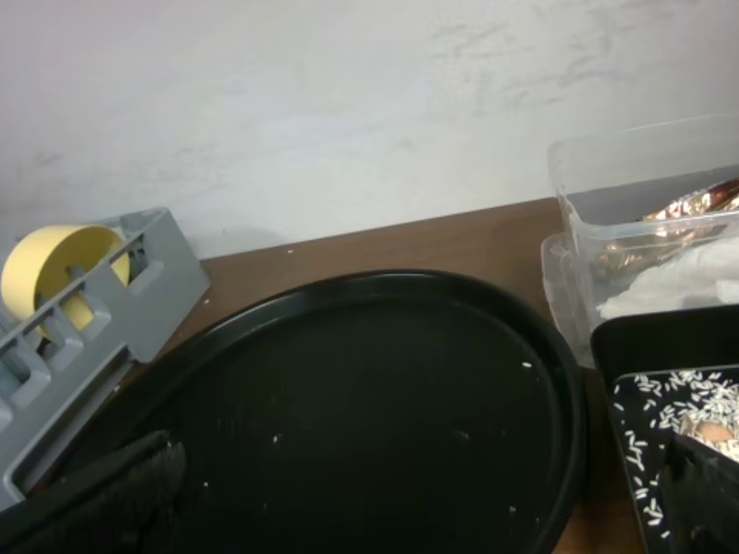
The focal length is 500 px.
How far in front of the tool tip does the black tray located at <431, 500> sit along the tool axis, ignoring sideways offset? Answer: About 5.1 inches.
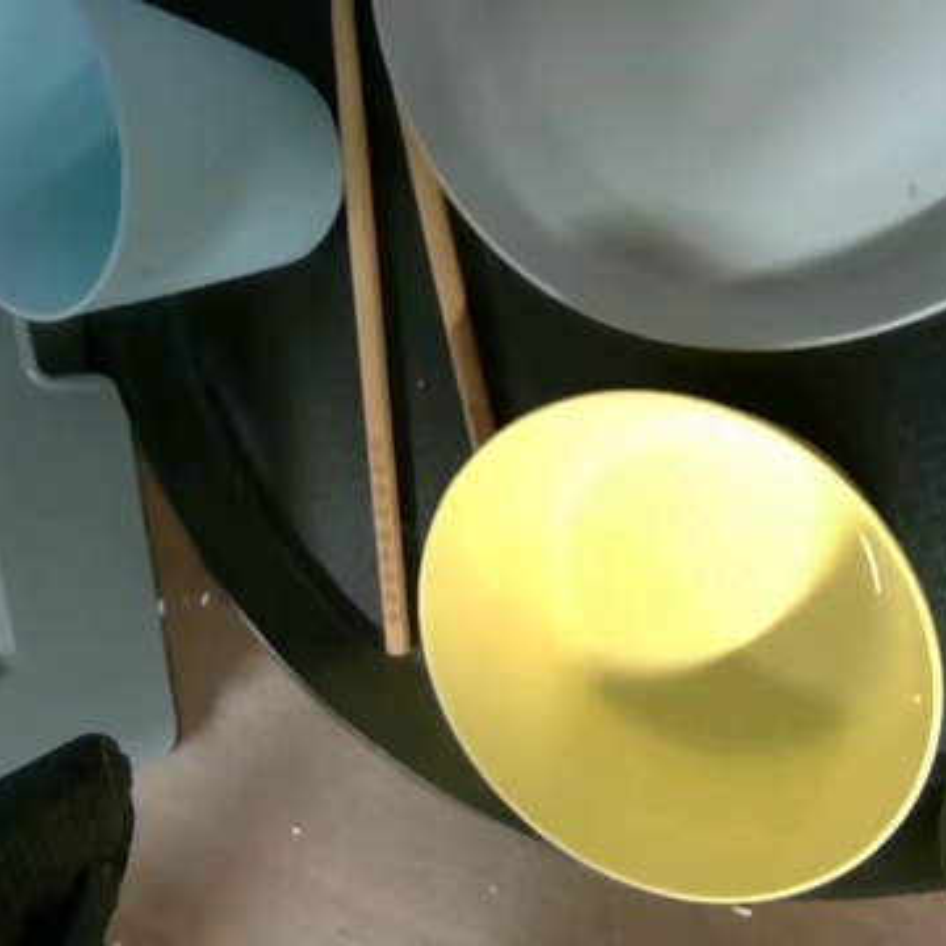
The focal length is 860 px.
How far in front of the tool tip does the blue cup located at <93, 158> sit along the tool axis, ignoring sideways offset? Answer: About 6.7 inches.
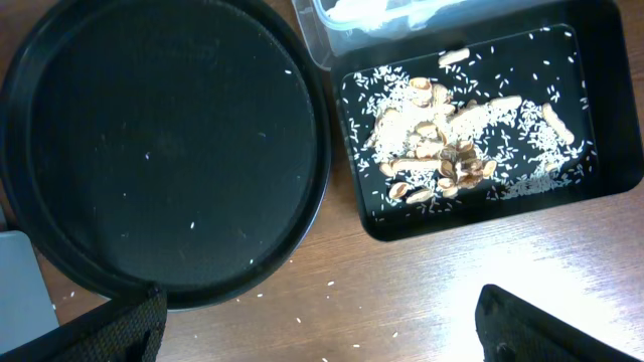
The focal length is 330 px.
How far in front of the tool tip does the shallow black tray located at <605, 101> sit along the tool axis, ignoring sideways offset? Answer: About 10.2 inches.
